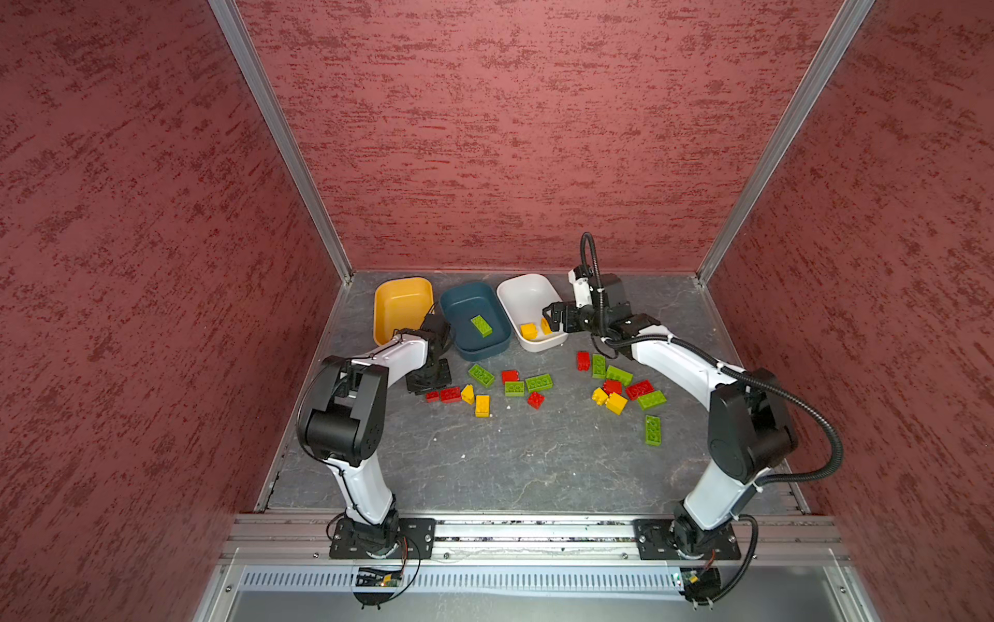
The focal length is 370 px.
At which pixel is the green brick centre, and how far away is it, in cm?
(543, 382), 96.5 cm
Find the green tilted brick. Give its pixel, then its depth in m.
(477, 371), 0.988 m
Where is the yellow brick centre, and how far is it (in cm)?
(528, 331), 105.3 cm
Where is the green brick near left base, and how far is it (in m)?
(485, 330), 1.074 m
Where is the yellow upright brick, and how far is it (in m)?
(482, 403), 0.939 m
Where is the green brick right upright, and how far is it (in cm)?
(599, 361), 101.2 cm
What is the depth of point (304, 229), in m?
1.041
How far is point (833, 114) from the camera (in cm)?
79.1
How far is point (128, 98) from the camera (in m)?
0.553
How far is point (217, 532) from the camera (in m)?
0.727
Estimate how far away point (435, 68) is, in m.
0.796
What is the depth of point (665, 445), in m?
0.886
